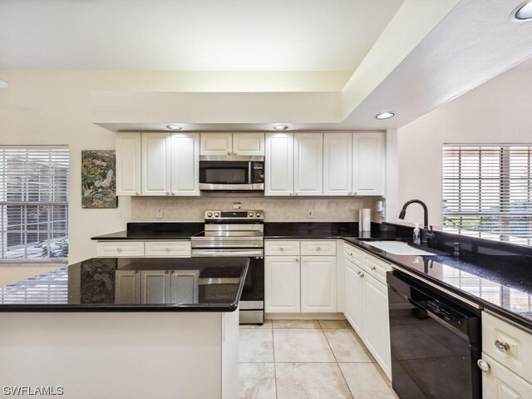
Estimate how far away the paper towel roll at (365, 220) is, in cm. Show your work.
Edge pixels: (365, 208), (365, 231)
Real span ~ 30.2 cm
Span in pixels = 231 - 208 = 23 px
Focal length ~ 250 px
Distance from the camera = focal length * real span / span in pixels = 250 * 30.2 / 23 = 328.3 cm
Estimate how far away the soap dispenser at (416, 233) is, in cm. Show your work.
Edge pixels: (416, 223), (416, 244)
Real span ~ 20.0 cm
Span in pixels = 244 - 223 = 21 px
Distance from the camera = focal length * real span / span in pixels = 250 * 20.0 / 21 = 238.1 cm
